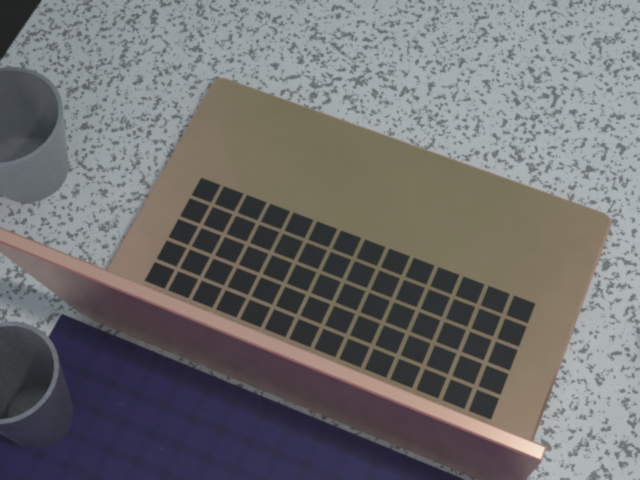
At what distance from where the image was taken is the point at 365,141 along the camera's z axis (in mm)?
866

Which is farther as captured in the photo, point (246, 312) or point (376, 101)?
point (376, 101)

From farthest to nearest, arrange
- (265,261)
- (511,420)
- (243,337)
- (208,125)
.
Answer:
(208,125) > (265,261) > (511,420) > (243,337)

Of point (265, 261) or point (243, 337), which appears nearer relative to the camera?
point (243, 337)

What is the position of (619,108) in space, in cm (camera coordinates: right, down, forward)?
(23.4, -10.3, 88.8)

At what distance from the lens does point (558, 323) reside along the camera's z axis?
0.796m

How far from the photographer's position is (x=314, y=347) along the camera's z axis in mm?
792

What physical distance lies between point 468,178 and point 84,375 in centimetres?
31.4

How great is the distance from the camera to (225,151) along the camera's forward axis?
2.837 feet

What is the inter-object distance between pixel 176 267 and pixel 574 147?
0.316 metres

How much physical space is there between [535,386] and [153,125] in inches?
13.97

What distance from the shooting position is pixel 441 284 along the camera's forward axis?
31.90 inches

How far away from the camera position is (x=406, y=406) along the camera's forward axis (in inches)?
22.49

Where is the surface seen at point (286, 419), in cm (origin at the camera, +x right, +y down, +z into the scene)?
(-2.3, 12.3, 78.2)

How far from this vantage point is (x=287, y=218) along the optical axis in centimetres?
83.8

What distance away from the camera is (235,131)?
873 millimetres

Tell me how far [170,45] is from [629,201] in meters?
0.383

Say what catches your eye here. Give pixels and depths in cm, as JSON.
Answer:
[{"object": "laptop", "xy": [349, 278], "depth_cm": 81.4}]
